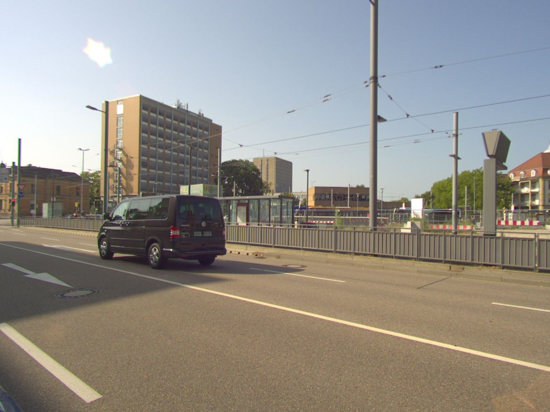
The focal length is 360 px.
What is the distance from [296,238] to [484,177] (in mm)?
6511

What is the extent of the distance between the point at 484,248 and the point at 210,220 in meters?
7.21

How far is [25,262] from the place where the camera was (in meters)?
10.6

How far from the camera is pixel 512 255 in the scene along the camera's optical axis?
908 centimetres

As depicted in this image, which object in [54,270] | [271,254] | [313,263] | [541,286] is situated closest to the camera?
[541,286]

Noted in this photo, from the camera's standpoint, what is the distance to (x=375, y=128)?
38.5 feet

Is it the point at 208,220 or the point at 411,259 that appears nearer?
the point at 208,220

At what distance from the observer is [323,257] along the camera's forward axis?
12.6 meters

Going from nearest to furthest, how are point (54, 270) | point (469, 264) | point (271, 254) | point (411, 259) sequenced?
point (54, 270)
point (469, 264)
point (411, 259)
point (271, 254)

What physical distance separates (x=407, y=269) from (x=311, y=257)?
366cm

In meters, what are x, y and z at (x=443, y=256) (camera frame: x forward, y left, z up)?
(10.17, -4.77, -1.41)

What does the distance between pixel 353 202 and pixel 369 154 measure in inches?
2627

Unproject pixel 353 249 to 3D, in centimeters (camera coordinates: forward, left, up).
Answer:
(1200, -262, -142)

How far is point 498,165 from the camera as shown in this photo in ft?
31.7

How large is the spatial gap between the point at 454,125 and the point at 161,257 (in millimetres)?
17590

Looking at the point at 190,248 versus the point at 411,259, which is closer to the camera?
the point at 190,248

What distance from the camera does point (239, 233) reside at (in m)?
9.73

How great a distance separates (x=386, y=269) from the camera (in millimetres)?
10565

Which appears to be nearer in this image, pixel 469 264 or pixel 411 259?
pixel 469 264

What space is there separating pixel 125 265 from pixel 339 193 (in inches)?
2733

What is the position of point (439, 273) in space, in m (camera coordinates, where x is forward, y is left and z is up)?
(9.62, -4.42, -1.76)

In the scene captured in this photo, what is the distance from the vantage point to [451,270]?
961cm

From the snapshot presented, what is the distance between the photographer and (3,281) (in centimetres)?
760
